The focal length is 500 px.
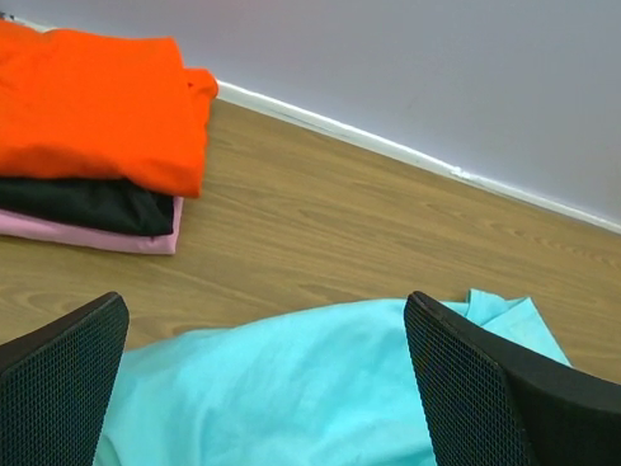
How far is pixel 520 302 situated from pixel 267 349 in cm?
31.9

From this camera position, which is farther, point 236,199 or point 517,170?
point 517,170

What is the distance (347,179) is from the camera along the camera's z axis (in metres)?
0.591

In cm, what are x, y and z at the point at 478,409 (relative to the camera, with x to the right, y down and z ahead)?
(3.2, 3.4, 9.6)

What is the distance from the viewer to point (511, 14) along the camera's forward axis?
21.28 inches

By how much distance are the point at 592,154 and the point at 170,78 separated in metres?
0.541

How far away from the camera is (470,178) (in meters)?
0.705

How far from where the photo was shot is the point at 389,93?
2.040ft

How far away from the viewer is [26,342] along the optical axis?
0.100 metres

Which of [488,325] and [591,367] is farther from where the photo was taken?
[591,367]

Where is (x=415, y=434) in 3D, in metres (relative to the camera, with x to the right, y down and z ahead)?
(0.081, 0.155, 0.381)

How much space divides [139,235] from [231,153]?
0.183 m

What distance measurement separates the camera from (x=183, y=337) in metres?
0.348

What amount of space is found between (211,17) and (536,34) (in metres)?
0.360

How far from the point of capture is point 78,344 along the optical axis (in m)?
0.113

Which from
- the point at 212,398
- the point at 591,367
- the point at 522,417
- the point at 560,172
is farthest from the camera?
the point at 560,172

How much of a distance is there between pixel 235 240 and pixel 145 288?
102mm

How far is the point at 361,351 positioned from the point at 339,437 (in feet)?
0.277

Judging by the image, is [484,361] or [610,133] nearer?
[484,361]

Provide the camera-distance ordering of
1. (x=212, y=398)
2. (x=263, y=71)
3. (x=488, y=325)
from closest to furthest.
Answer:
1. (x=212, y=398)
2. (x=488, y=325)
3. (x=263, y=71)

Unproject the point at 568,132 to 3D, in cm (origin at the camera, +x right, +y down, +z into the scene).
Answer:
(32.6, -12.7, 64.6)

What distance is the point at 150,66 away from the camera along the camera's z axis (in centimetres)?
46.0

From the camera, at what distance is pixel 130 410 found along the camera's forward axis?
28.8cm
